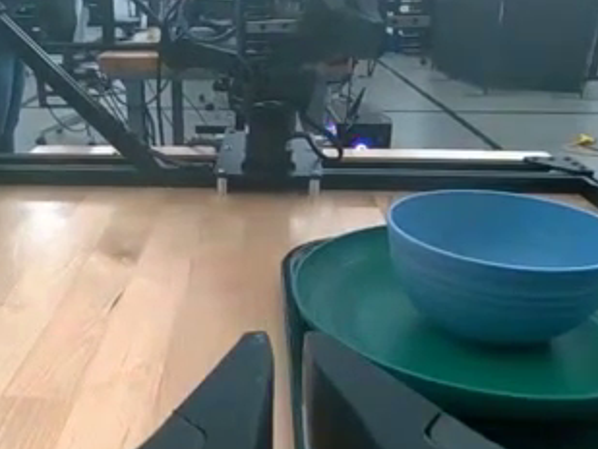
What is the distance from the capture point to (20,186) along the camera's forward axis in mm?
720

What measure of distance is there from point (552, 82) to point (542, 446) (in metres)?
5.152

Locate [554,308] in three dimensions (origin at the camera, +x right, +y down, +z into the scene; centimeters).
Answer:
(14.4, 4.8, 36.9)

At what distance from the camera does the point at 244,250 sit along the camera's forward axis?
57.4 cm

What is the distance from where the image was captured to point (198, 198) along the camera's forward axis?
0.702 meters

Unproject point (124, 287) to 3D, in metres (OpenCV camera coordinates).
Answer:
(-0.141, 0.051, 0.490)

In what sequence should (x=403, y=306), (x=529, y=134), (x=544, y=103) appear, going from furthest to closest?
(x=544, y=103) → (x=529, y=134) → (x=403, y=306)

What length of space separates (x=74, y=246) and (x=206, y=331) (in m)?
0.198

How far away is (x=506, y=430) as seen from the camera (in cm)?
34.9

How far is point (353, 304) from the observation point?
1.518 ft

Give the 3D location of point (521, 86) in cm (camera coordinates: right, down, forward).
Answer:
(169.9, -106.1, 509.8)

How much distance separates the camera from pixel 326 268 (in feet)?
1.596

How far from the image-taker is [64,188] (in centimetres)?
71.9

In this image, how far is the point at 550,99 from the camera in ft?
16.417

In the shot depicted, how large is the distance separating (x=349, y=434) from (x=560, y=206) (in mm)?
434

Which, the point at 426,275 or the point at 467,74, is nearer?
the point at 426,275

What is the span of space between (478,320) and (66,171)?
0.533 m

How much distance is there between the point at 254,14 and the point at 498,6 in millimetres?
4880

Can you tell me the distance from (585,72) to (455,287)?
5.128 meters

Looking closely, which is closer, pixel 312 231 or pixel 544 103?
pixel 312 231

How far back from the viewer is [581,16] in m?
4.838

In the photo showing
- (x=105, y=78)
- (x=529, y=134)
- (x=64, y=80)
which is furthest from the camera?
(x=529, y=134)

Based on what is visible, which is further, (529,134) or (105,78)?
(529,134)
